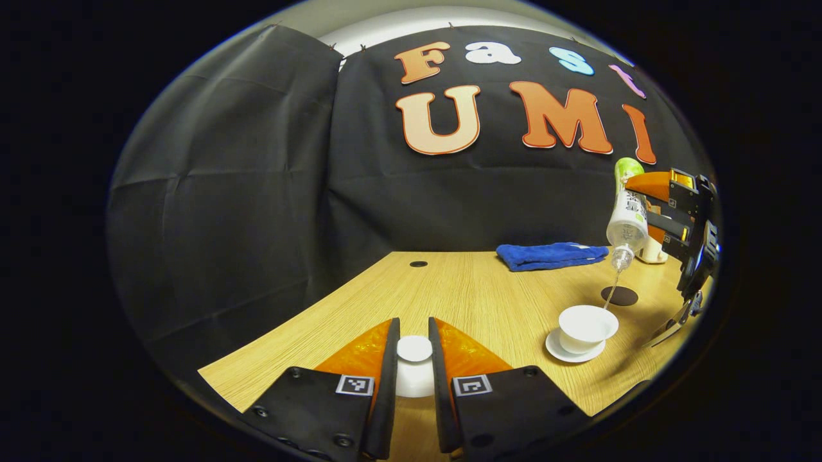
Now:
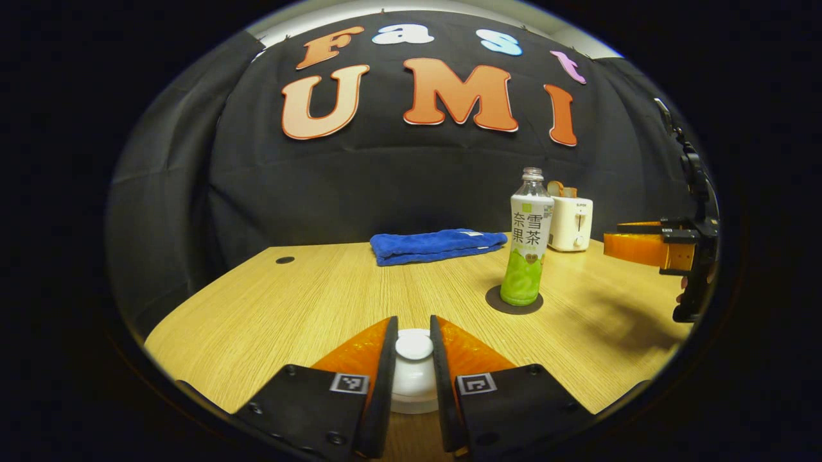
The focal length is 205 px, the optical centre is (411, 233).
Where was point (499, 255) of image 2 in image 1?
[604, 265]
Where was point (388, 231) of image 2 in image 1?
[510, 243]
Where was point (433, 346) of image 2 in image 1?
on the gripper
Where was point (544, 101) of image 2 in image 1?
[626, 122]
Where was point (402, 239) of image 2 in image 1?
[524, 249]
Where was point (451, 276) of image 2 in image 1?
[571, 281]
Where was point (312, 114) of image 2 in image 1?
[436, 131]
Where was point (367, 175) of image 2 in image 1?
[495, 191]
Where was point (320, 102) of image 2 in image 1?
[441, 120]
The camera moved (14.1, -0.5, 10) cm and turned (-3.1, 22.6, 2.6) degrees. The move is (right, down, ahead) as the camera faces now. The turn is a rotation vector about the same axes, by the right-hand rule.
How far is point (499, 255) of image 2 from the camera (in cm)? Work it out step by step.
In image 1: (604, 265)
Lens distortion: too large to triangulate
Depth: about 50.0 cm
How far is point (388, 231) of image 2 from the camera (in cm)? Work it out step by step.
In image 1: (510, 243)
Lens distortion: too large to triangulate
Depth: about 65.3 cm
